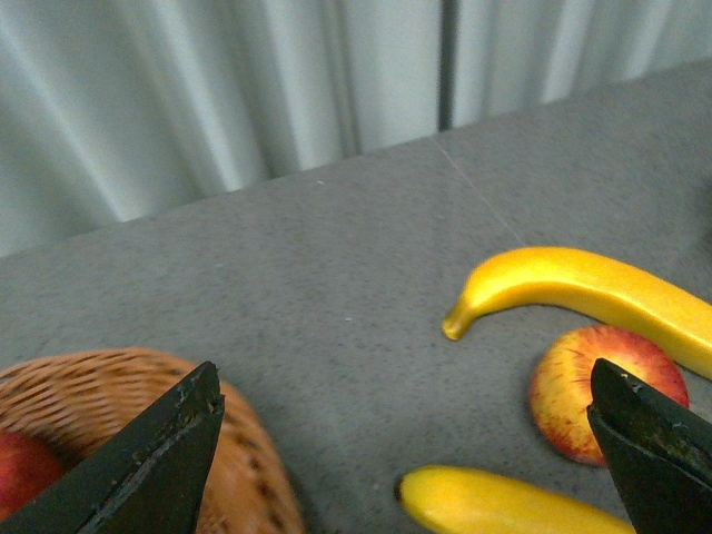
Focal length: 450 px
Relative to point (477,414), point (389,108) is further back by 194 millimeters.
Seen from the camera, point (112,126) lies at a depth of 386 millimeters.
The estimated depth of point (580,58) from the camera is 495 millimeters.
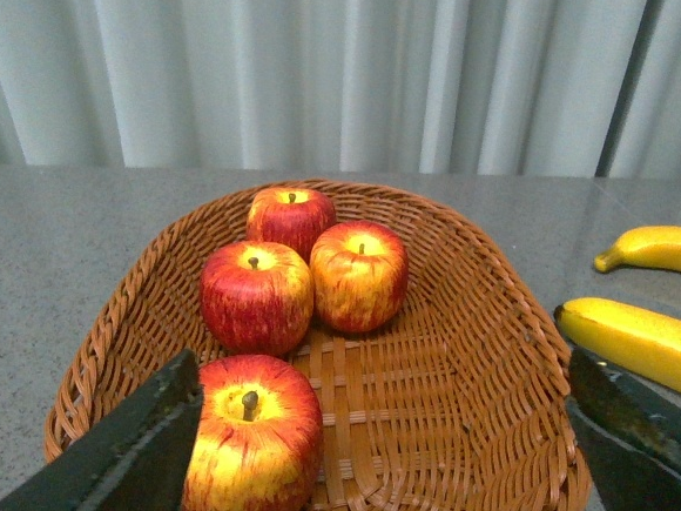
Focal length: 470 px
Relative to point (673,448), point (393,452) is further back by 171 millimeters.
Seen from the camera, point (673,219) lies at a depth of 532 millimeters.
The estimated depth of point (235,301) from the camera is 260 millimeters.
